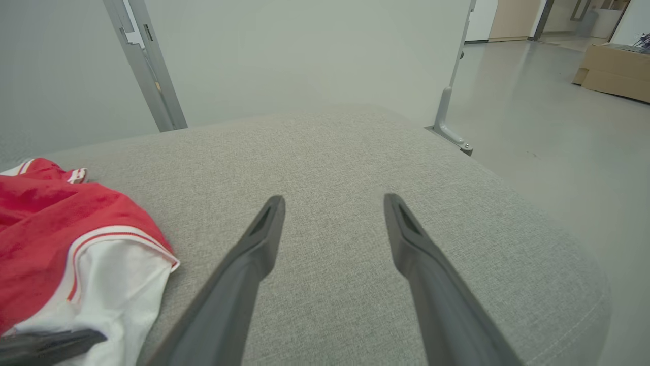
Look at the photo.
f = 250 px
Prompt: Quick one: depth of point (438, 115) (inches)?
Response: 42.4 inches

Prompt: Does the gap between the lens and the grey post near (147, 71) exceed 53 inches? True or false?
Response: false

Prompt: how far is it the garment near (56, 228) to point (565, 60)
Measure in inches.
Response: 147.5 inches

